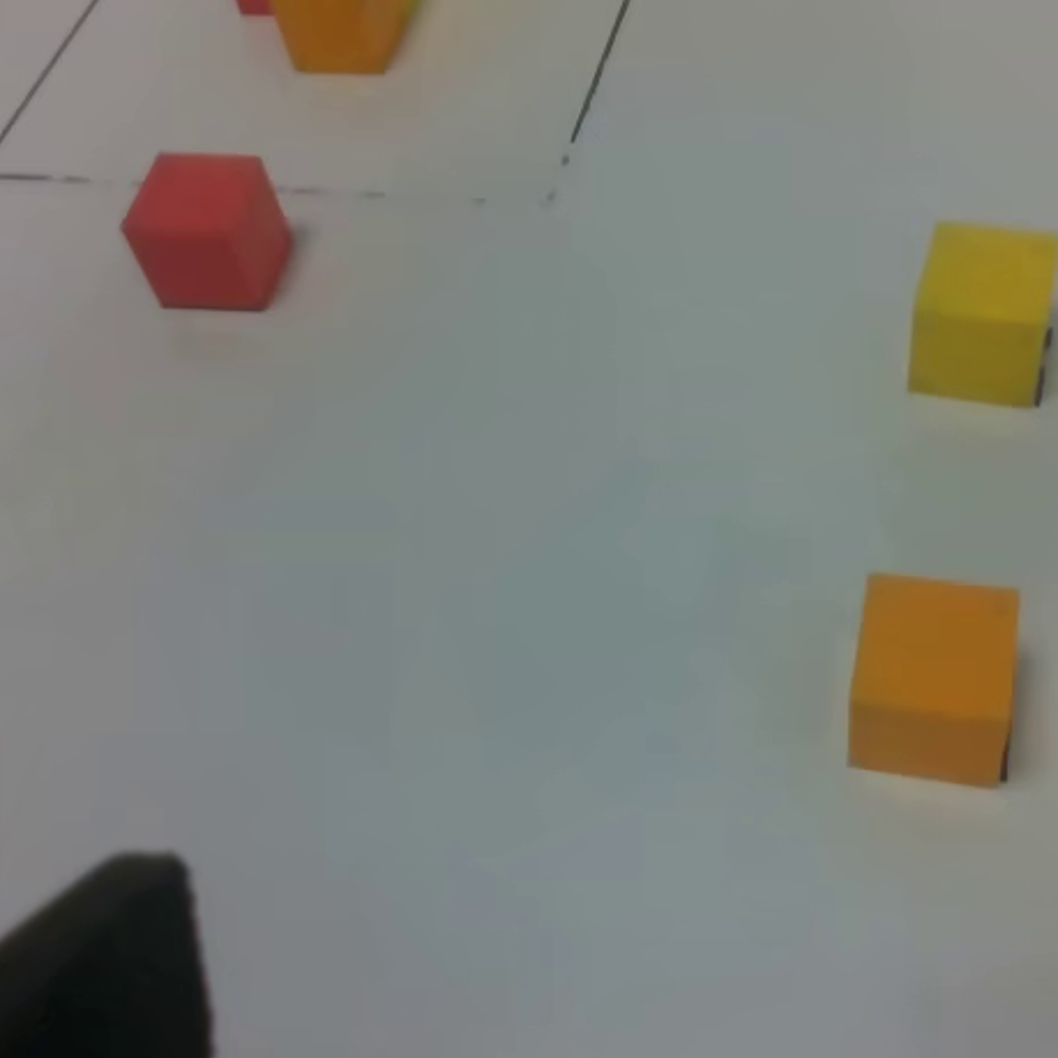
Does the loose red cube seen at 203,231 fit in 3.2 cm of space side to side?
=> nope
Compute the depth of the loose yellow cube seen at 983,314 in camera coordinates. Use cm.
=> Its depth is about 41.9 cm.
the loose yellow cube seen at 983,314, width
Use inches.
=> Close to 1.6 in.
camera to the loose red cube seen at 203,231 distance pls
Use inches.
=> About 18.0 in from the camera.
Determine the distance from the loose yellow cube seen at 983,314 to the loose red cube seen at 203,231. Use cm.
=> Just about 25.0 cm.
